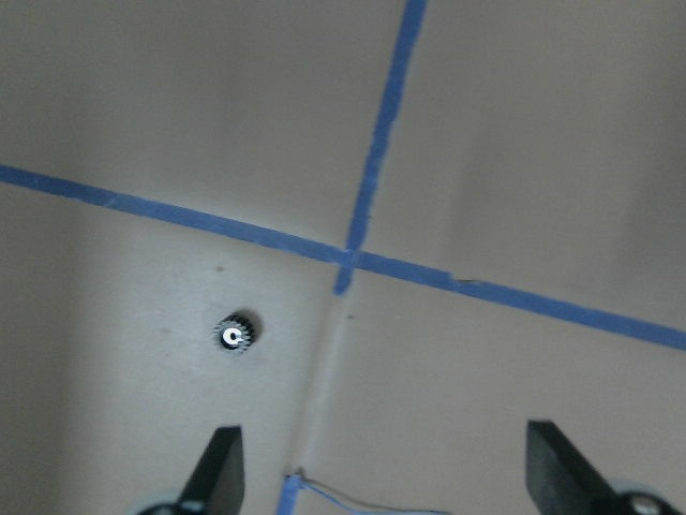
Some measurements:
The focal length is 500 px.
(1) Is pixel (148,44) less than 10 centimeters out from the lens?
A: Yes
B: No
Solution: B
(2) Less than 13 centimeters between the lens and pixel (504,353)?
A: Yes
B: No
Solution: B
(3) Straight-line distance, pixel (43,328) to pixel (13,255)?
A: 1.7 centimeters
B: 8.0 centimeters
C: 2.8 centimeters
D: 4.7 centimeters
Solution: D
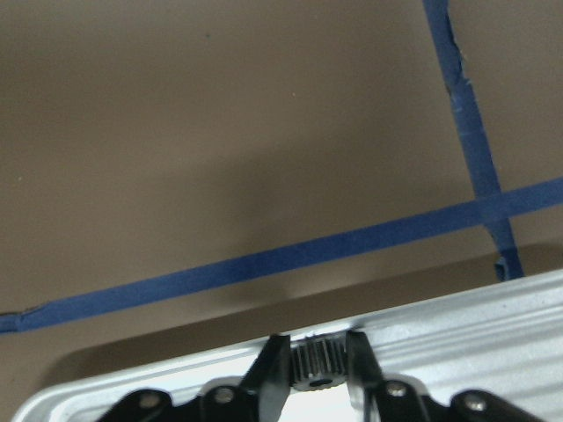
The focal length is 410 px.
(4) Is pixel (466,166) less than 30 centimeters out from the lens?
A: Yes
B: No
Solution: A
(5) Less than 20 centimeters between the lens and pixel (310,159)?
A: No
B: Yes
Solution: B
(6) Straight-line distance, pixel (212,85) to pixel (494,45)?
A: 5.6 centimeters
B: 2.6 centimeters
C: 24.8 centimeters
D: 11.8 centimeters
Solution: D
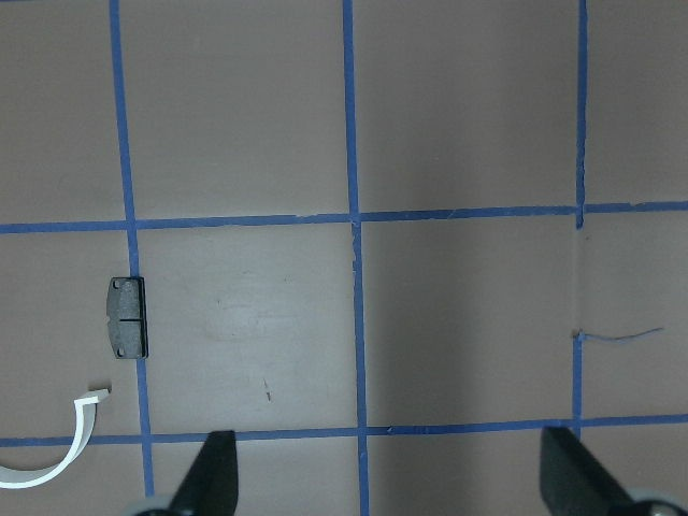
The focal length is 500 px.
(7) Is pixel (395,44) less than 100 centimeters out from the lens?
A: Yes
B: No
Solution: A
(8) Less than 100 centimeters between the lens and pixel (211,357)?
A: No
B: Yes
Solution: B
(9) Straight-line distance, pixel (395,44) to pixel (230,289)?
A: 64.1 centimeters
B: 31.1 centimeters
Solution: B
